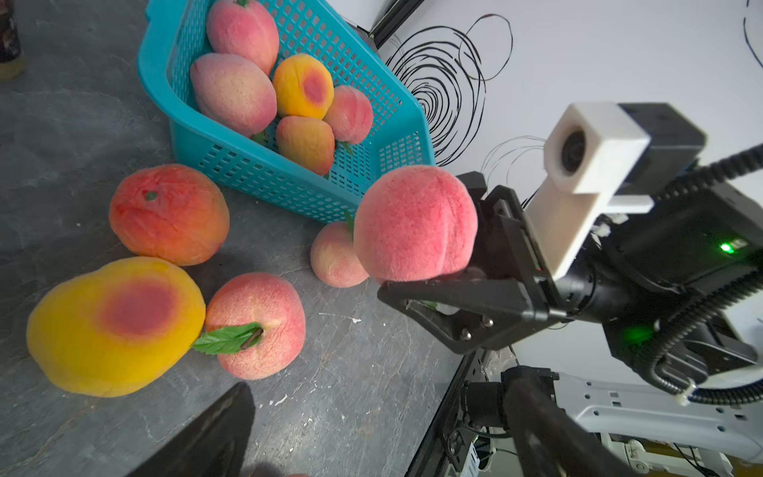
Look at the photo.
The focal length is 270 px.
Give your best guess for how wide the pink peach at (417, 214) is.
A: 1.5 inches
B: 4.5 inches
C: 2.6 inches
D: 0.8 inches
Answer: C
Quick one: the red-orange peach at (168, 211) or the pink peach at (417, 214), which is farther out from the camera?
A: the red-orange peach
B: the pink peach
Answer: A
